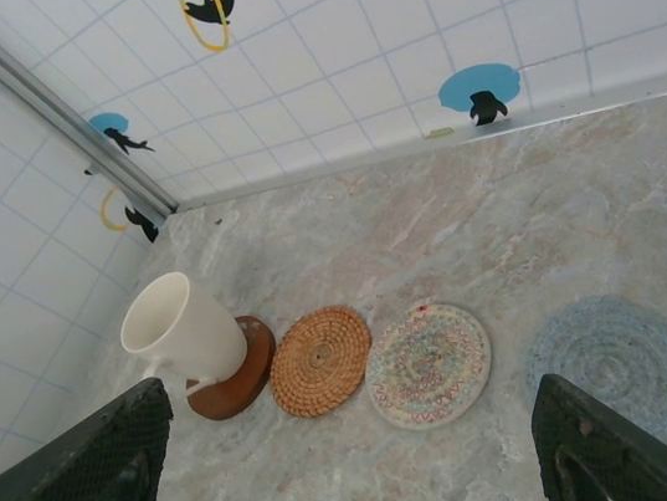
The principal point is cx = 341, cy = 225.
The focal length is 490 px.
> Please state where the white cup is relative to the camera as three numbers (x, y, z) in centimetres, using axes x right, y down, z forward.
(-14.0, 8.7, 41.5)
